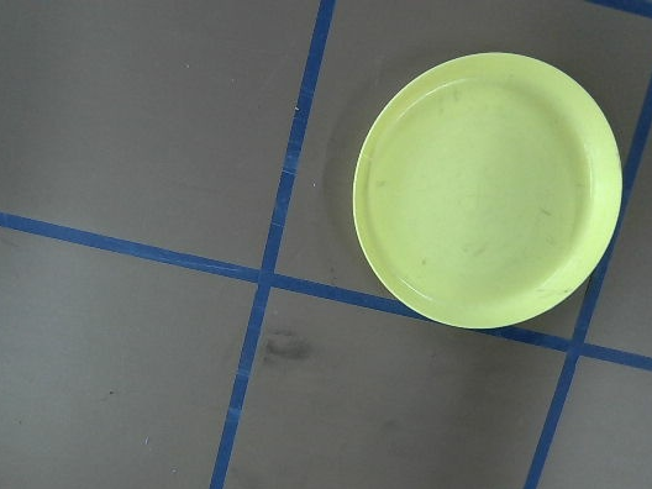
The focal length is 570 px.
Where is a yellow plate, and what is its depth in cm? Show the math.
Location: (487, 189)
Edges: (420, 314), (553, 67)
Apparent span = sqrt((553 - 420)^2 + (314 - 67)^2) = 281 px
Physical span: about 18.5 cm
Distance = focal length * physical span / apparent span = 570 * 18.5 / 281 = 37.5 cm
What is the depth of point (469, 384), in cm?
43.1
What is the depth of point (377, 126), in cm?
38.7
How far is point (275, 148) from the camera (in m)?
0.40
